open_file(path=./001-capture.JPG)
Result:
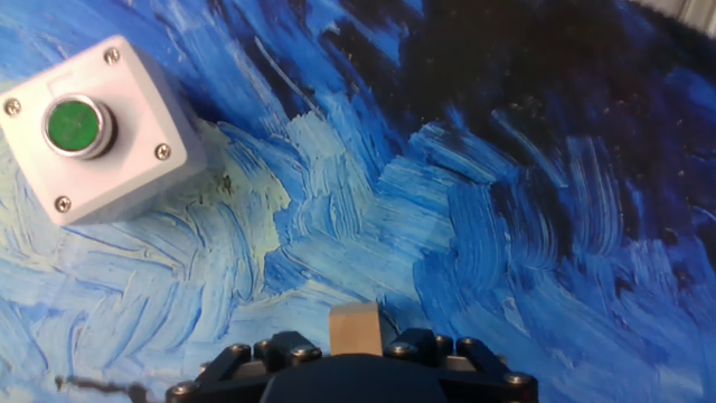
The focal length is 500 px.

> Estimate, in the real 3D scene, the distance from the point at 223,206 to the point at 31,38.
About 15.4 centimeters
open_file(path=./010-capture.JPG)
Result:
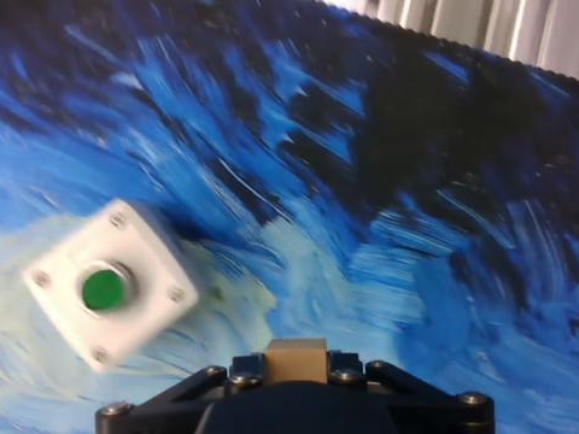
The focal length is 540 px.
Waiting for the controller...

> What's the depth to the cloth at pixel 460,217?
About 37.4 centimeters
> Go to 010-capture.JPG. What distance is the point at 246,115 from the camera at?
About 37.4 centimeters
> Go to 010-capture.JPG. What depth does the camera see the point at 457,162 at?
About 37.4 centimeters
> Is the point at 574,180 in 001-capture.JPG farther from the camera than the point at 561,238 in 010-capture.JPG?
No
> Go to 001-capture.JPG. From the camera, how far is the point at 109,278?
About 30.5 centimeters
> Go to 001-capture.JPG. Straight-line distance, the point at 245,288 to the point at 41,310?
About 12.2 centimeters
